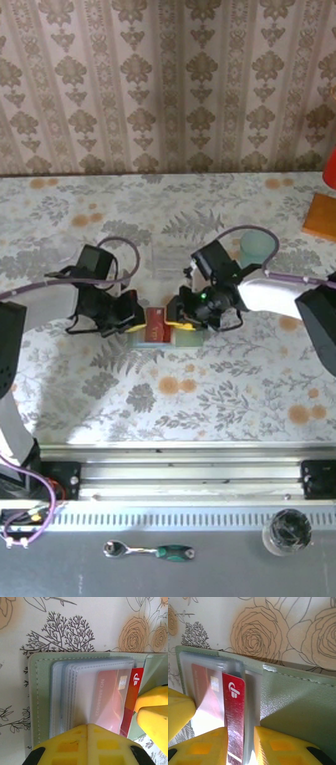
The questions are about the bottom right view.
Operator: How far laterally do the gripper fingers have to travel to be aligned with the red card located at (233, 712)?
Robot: 0.5 cm left
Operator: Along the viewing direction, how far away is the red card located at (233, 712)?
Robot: 9.3 cm
